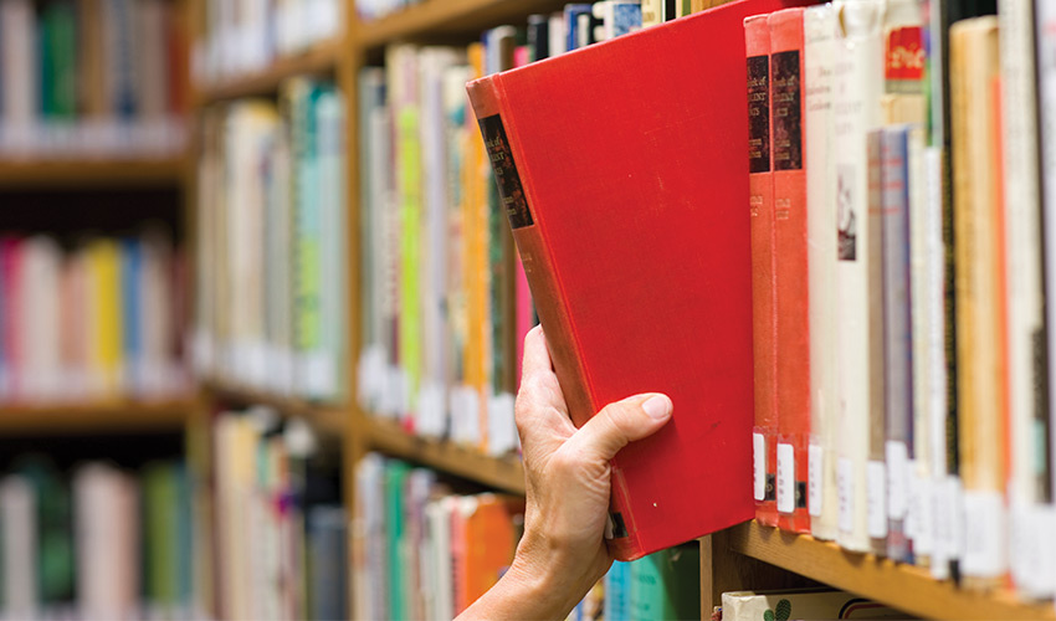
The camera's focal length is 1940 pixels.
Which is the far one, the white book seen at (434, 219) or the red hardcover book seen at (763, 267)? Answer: The white book
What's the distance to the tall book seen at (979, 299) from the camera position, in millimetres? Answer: 828 millimetres
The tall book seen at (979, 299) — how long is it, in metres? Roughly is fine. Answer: 0.24 metres
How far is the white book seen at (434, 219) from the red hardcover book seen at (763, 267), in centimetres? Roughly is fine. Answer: 33 centimetres
